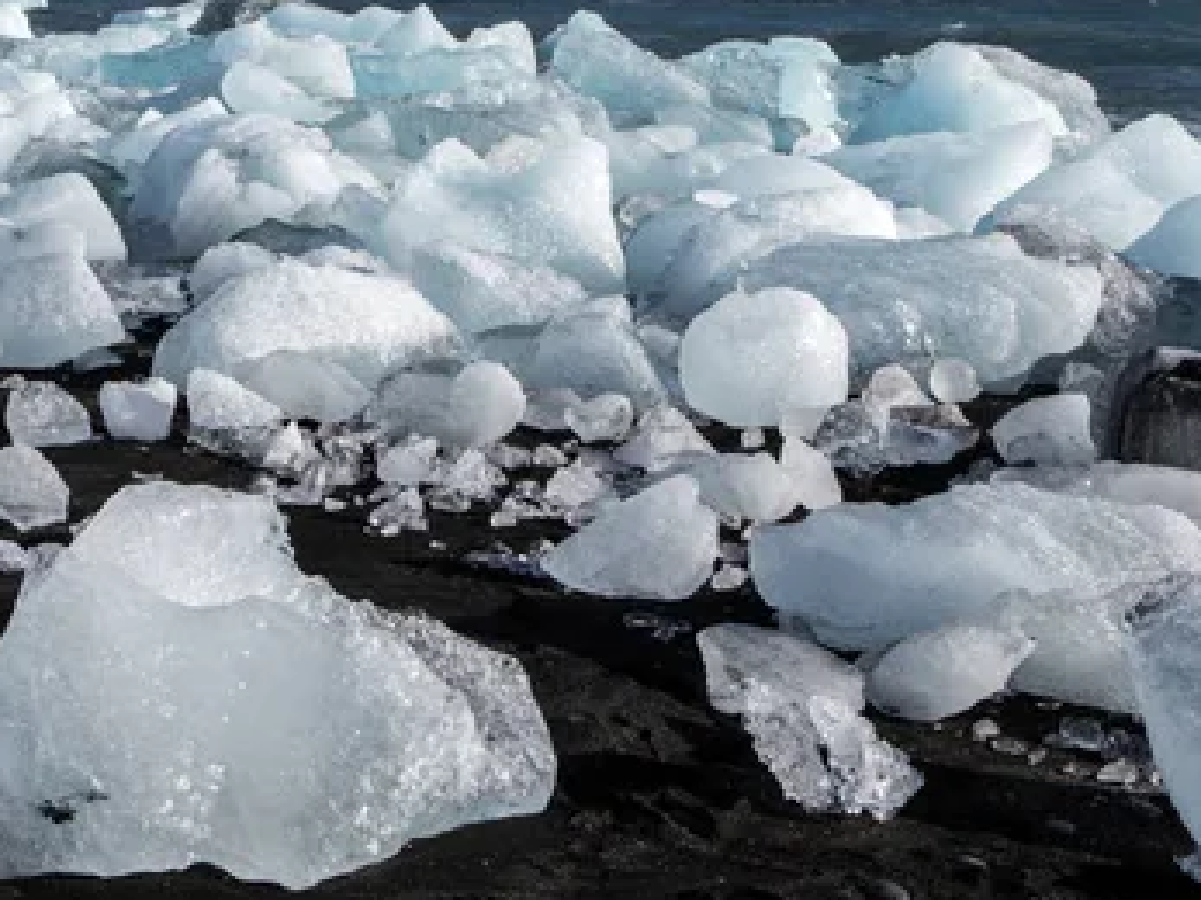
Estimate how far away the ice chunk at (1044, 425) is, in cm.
295.9
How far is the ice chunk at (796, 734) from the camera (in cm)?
175.3
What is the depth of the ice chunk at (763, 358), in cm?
311.7
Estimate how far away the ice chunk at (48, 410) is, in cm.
296.7
